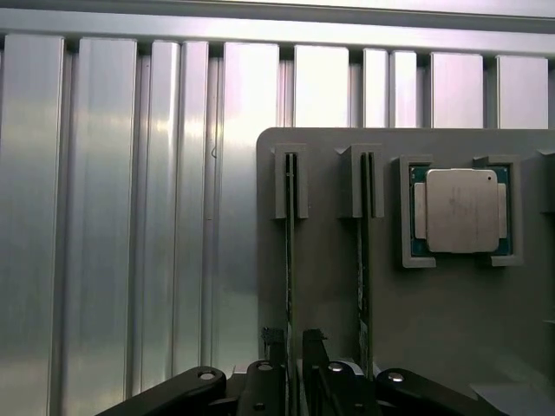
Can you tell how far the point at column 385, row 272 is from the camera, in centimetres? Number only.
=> 18.2
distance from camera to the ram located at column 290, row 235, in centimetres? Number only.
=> 16.2
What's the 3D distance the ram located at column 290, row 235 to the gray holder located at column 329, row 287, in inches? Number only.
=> 1.6
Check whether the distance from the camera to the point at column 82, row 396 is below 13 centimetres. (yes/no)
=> no
